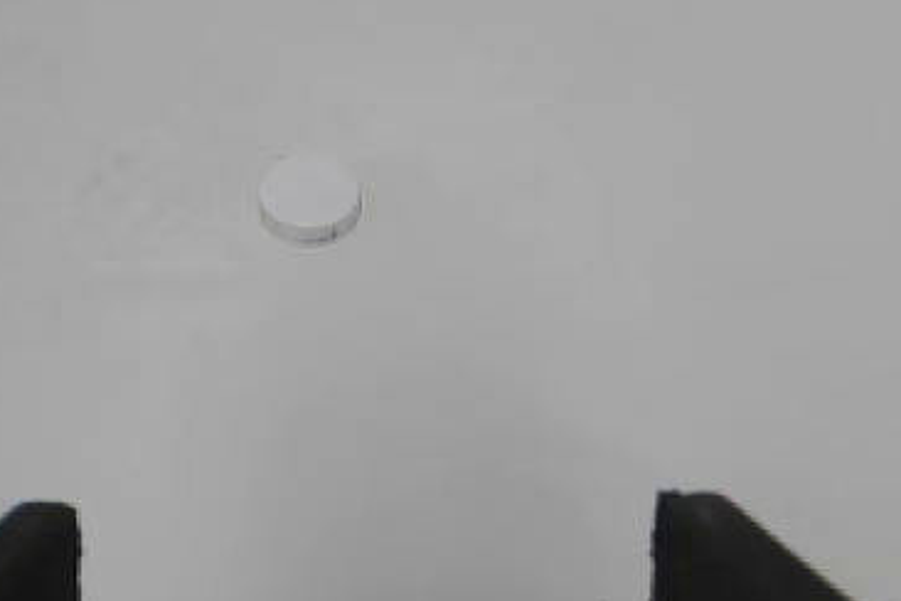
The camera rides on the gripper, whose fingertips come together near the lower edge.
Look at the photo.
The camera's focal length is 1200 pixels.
Right now, the round white cap located at [308, 193] is 362 millimetres from the gripper tips.
